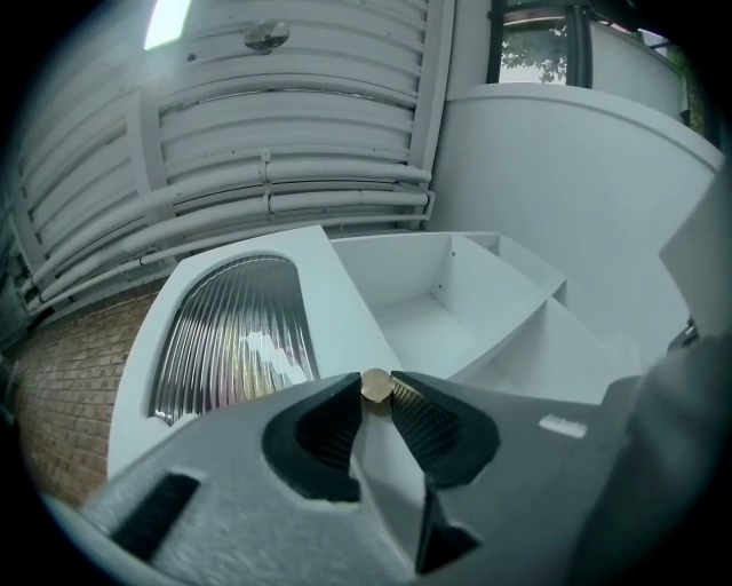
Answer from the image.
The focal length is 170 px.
the white cabinet door at pixel 340,301 to the surface at 453,278 straight line: 18.6in.
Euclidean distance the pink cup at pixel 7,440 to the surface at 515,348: Not in view.
the surface at 507,335 to the surface at 440,397 straight line: 8.2in.
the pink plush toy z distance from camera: Not in the image.
